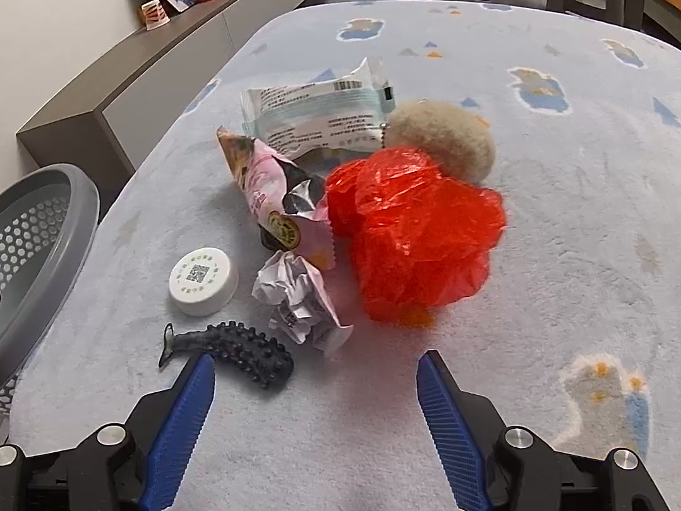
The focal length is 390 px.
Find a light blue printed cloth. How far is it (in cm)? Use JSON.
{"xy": [644, 311], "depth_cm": 15.1}
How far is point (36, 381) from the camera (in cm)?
19.5
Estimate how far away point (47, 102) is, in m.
0.737
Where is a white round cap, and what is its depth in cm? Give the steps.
Location: (205, 276)
Endpoints: (174, 301), (231, 262)
Size in pixels = √((231 − 174)² + (301 − 262)²) = 69 px
Physical size ≈ 3.8 cm
Distance = focal length × physical size / size in pixels = 390 × 3.8 / 69 = 21.5 cm
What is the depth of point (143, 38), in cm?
85.6
